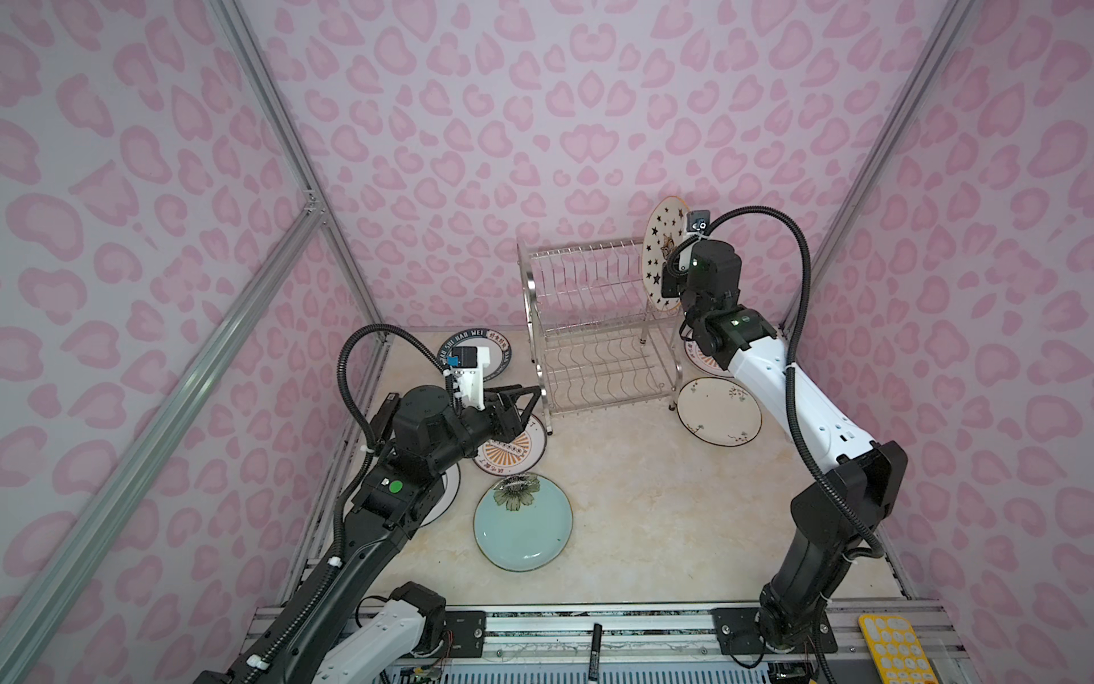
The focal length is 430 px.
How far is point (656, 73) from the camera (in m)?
0.80
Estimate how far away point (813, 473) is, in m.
0.44
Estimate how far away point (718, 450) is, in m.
0.98
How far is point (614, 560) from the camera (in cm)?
83.2
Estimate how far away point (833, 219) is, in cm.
100.9
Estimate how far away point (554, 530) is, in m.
0.85
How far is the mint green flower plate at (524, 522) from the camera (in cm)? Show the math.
Opposite edges: (473, 522), (575, 522)
Real span ~ 20.6 cm
Span in pixels = 575 - 473 = 102 px
Depth = focal length * real span / span in pixels = 430 * 20.6 / 102 = 86.8 cm
